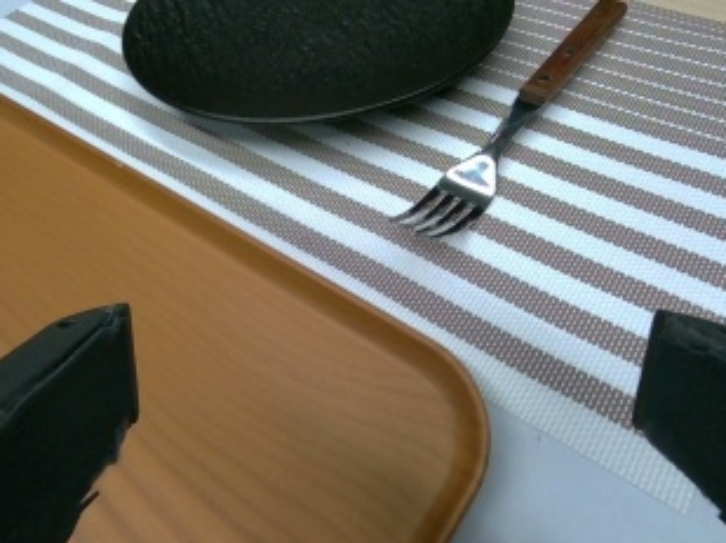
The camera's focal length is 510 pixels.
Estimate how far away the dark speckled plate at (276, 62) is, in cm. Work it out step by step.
Physical size ≈ 17.2 cm
Opposite edges: (128, 61), (478, 61)
Size in the image = 478 - 128 = 350 px
Distance = focal length * physical size / size in the image = 510 * 17.2 / 350 = 25.1 cm
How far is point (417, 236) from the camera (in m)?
0.20
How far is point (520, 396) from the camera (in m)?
0.16
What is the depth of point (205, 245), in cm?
20.5
